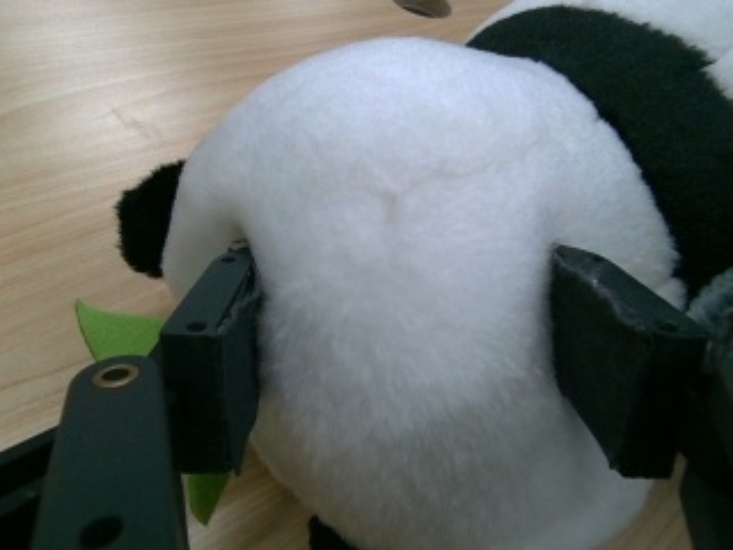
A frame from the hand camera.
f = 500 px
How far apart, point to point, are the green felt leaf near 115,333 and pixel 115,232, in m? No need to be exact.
Roughly 0.05 meters.
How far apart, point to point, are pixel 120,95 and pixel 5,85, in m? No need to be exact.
Roughly 0.05 meters.
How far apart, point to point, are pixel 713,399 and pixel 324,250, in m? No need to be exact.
Roughly 0.06 meters.
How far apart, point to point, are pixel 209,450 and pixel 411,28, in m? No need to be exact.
Roughly 0.34 meters.
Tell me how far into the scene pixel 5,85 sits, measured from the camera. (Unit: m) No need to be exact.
Roughly 0.22 meters.
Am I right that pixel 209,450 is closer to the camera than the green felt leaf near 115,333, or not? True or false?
True.
